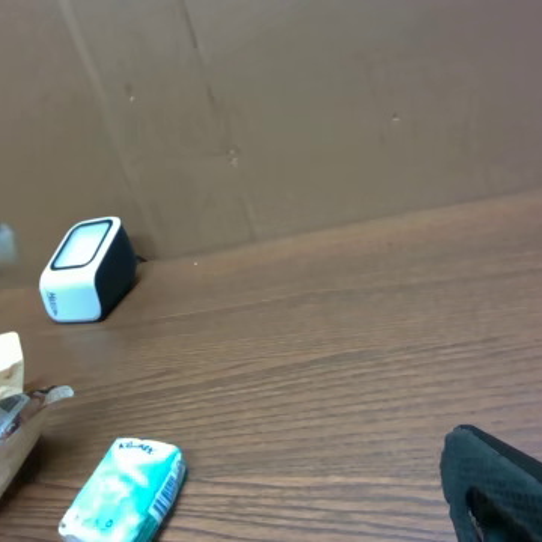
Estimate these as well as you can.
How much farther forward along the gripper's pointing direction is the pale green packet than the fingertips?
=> Approximately 13.5 centimeters.
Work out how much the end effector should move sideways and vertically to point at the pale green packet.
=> Slide 5.4 centimeters to the left and 17.9 centimeters down.
